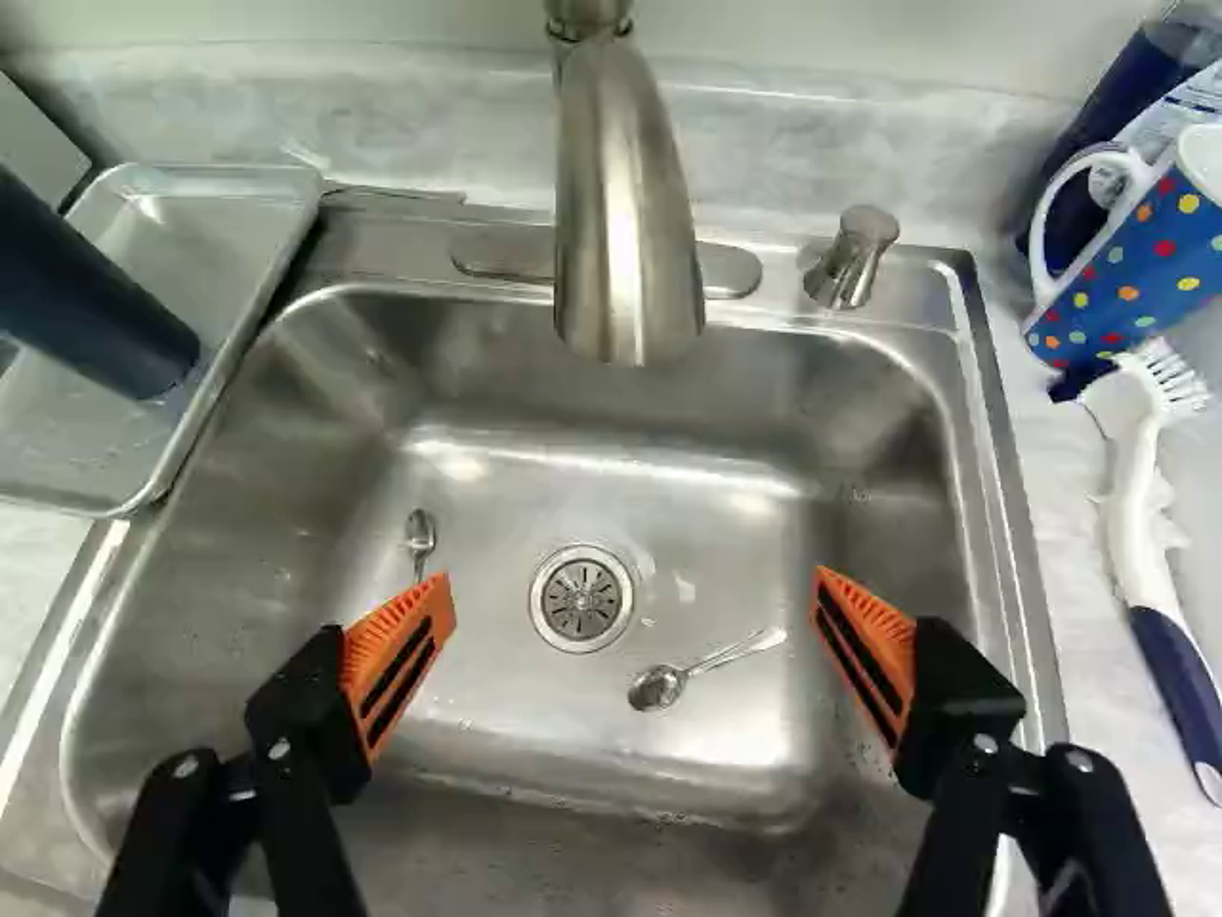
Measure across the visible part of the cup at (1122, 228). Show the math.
Real span ≈ 12.2 cm
Opposite edges: (1122, 149), (1122, 348)
Span in the image = 348 - 149 = 199 px
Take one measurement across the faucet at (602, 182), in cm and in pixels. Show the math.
Real span ≈ 4.2 cm
Opposite edges: (556, 184), (683, 180)
Span in the image = sqrt((683 - 556)^2 + (184 - 180)^2) = 127 px
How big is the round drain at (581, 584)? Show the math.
Real span ≈ 11.2 cm
Opposite edges: (581, 545), (581, 652)
Span in the image = 652 - 545 = 107 px
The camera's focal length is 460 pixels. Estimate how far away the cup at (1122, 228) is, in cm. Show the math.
Depth = focal length * real span / span in the image = 460 * 12.2 / 199 = 28.2 cm
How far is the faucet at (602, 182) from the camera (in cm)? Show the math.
Depth = focal length * real span / span in the image = 460 * 4.2 / 127 = 15.2 cm
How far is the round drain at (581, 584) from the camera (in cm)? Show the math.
Depth = focal length * real span / span in the image = 460 * 11.2 / 107 = 48.1 cm
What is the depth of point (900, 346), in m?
0.353
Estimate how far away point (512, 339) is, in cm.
41.6
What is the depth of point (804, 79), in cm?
33.0
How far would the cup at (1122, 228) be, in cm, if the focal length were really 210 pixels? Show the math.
Depth = focal length * real span / span in the image = 210 * 12.2 / 199 = 12.9 cm
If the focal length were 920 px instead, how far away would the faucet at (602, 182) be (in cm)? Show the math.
Depth = focal length * real span / span in the image = 920 * 4.2 / 127 = 30.4 cm
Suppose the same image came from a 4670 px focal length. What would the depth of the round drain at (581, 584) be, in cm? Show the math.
Depth = focal length * real span / span in the image = 4670 * 11.2 / 107 = 488.8 cm
